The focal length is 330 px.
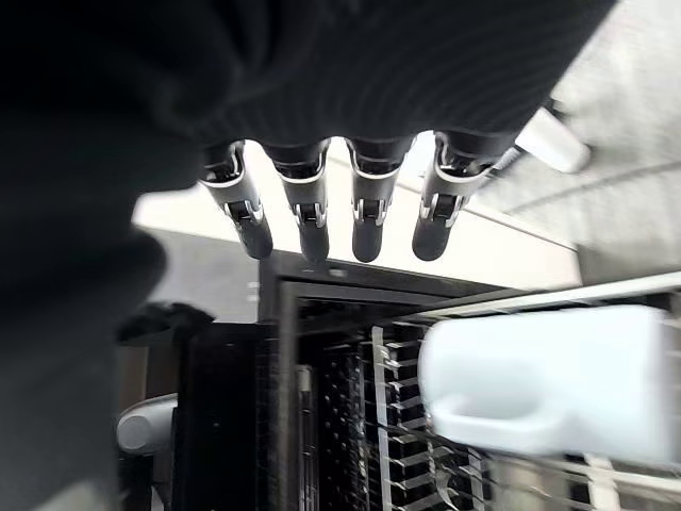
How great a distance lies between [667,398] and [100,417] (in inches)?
8.64

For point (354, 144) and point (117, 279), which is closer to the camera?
point (117, 279)

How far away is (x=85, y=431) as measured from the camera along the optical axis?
0.212 feet

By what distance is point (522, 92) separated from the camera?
0.198 ft

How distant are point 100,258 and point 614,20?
971 millimetres

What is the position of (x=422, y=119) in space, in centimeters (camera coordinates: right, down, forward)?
(1.9, -3.0, 6.6)

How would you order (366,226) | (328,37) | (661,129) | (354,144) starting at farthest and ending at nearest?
(661,129) → (366,226) → (354,144) → (328,37)

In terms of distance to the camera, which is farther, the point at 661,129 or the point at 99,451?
the point at 661,129

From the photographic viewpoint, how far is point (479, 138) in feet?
0.255

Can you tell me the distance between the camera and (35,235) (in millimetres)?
49

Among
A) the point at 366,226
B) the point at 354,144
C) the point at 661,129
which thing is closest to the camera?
the point at 354,144

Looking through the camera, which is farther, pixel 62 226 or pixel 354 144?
pixel 354 144

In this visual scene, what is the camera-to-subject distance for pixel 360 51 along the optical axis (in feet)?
0.166

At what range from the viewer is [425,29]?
0.048m

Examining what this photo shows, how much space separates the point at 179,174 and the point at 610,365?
0.201 meters

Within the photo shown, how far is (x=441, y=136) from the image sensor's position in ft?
0.285

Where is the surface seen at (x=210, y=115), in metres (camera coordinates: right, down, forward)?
(-0.020, -0.027, 0.058)

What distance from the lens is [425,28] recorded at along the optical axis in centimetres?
4.8

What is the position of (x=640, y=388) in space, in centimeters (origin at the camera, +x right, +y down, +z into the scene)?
(14.4, 5.3, 15.2)

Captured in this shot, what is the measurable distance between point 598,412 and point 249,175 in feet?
0.630

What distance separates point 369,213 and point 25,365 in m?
0.116

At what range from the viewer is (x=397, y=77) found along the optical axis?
0.181ft
